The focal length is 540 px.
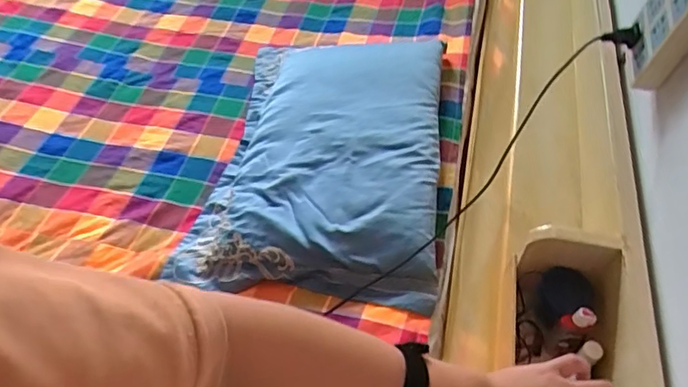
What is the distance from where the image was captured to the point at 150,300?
0.933 feet

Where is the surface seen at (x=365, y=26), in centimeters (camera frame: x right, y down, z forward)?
(6.5, -49.6, 159.2)

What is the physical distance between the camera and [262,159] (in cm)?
113.3

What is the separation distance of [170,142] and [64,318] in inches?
41.69

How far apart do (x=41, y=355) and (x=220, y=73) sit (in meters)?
1.280

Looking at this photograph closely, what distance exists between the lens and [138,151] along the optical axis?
1.213 meters

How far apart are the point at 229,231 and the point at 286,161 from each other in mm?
186

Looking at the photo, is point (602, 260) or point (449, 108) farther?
point (449, 108)

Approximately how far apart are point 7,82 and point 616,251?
133.1 centimetres

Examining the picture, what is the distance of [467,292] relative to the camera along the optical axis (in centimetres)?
98.7

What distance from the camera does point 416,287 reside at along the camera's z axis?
0.950 m

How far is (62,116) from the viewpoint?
4.067 feet

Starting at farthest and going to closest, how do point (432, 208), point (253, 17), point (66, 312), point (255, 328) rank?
point (253, 17), point (432, 208), point (255, 328), point (66, 312)

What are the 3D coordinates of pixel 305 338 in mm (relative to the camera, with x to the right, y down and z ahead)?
(-25, 94, 350)

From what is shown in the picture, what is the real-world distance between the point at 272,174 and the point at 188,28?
68.2cm

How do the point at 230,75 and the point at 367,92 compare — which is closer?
the point at 367,92

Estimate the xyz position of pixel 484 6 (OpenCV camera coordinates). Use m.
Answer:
(0.423, -0.565, 1.620)

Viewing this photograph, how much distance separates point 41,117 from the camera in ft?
4.038

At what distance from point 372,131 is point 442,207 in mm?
217

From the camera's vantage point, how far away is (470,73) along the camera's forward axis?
4.619ft

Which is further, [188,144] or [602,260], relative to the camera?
[188,144]

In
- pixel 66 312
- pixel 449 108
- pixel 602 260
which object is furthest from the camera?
pixel 449 108

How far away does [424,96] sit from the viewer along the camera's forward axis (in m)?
1.234
